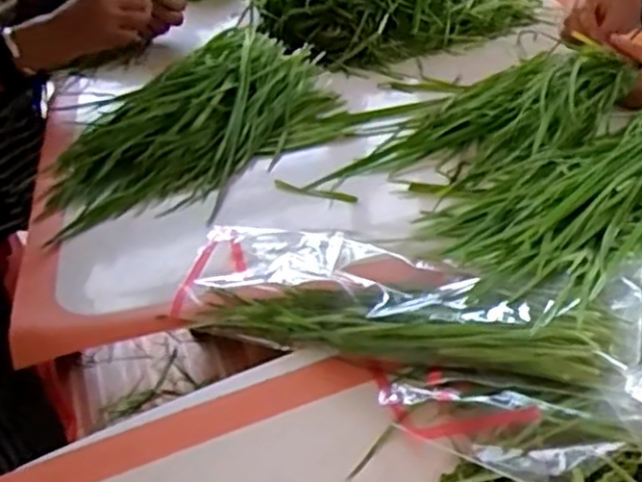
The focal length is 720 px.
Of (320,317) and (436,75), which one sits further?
(436,75)

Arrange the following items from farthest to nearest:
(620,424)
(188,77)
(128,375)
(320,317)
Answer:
1. (128,375)
2. (188,77)
3. (320,317)
4. (620,424)

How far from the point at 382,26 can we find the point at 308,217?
1.299ft

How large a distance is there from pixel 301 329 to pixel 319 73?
0.45m

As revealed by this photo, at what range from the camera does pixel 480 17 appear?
1.07 m

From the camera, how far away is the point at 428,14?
1058mm

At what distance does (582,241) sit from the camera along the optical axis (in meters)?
0.60

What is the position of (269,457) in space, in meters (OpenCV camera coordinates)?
(-0.036, 0.155, 0.524)

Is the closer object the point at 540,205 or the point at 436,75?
the point at 540,205

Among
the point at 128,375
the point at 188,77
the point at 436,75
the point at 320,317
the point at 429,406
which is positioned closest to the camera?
the point at 429,406

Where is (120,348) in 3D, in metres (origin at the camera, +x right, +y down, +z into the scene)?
(-0.426, 0.230, 1.588)

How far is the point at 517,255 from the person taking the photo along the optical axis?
602 millimetres

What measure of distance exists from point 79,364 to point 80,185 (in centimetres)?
86.1

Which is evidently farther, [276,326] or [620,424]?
[276,326]

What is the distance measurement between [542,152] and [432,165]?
0.12 metres

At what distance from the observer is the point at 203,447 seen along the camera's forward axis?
1.762 ft

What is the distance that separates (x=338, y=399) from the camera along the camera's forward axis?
0.56 meters

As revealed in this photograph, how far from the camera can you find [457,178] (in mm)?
771

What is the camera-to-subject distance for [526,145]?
0.77 metres

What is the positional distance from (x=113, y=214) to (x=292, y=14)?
416mm

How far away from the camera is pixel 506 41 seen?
3.383 feet

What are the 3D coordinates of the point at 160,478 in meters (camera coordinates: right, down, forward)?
(-0.112, 0.166, 0.517)

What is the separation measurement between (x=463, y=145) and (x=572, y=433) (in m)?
0.42
